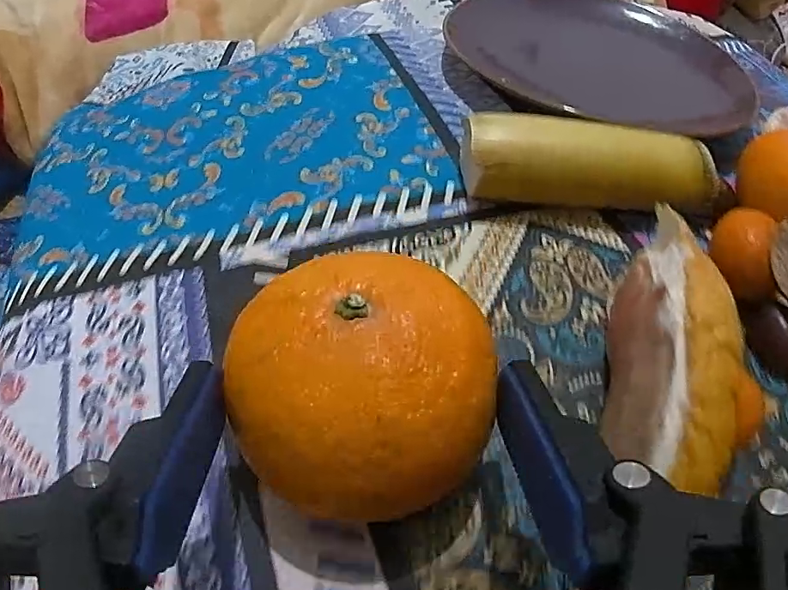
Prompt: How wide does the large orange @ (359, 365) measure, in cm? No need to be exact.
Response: about 6 centimeters

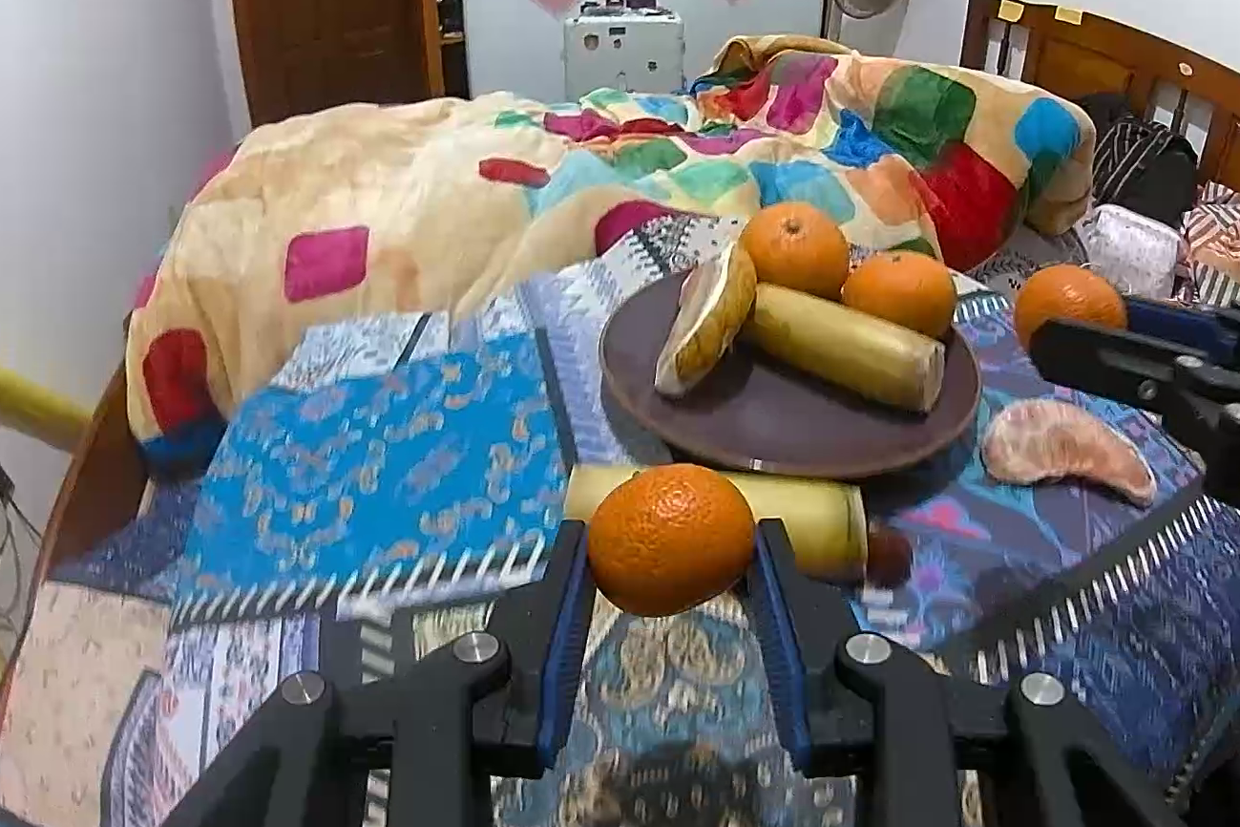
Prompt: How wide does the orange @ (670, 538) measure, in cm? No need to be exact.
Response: about 3 centimeters

